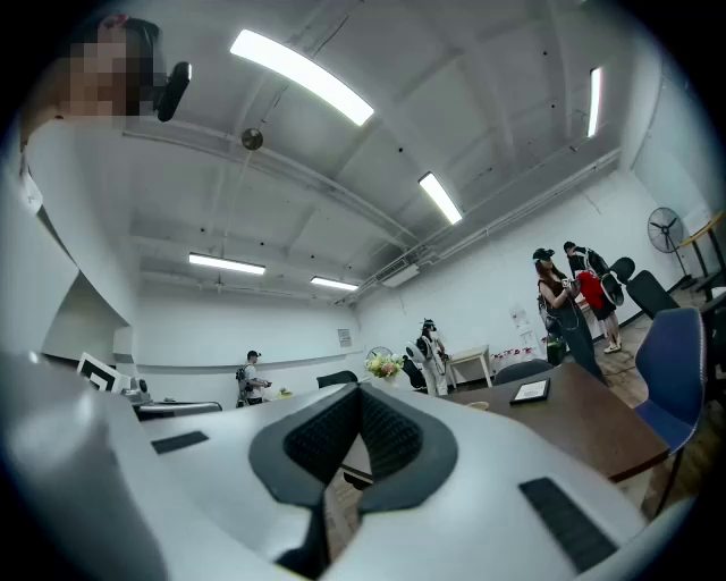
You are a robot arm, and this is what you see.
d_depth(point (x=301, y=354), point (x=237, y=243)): 1.27 meters
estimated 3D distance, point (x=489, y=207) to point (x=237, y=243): 4.84 meters
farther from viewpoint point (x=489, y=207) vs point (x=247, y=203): point (x=489, y=207)
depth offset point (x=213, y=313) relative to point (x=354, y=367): -1.87 meters
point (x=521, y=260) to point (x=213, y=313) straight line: 6.06 meters
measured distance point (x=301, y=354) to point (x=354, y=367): 1.63 meters
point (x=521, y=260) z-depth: 2.52 meters
